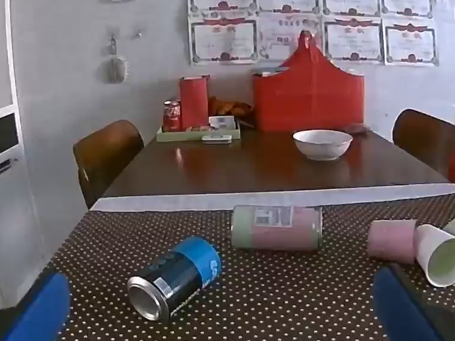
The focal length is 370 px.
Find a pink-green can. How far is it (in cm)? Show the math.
Pixel: (287, 228)
Endpoints: (231, 226), (322, 229)
Apparent size = sqrt((322 - 231)**2 + (229 - 226)**2) = 91 px
Actual size ~ 13.7 cm
Depth = focal length * actual size / apparent size = 370 * 13.7 / 91 = 55.7 cm
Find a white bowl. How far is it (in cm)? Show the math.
Pixel: (318, 150)
Endpoints: (295, 144), (349, 144)
Apparent size = 349 - 295 = 54 px
Actual size ~ 15.4 cm
Depth = focal length * actual size / apparent size = 370 * 15.4 / 54 = 105.5 cm
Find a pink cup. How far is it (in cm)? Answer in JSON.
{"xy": [391, 239], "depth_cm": 49.1}
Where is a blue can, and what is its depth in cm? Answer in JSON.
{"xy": [184, 272], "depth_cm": 43.3}
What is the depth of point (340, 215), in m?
0.676
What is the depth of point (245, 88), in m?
1.540
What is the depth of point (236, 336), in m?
0.396
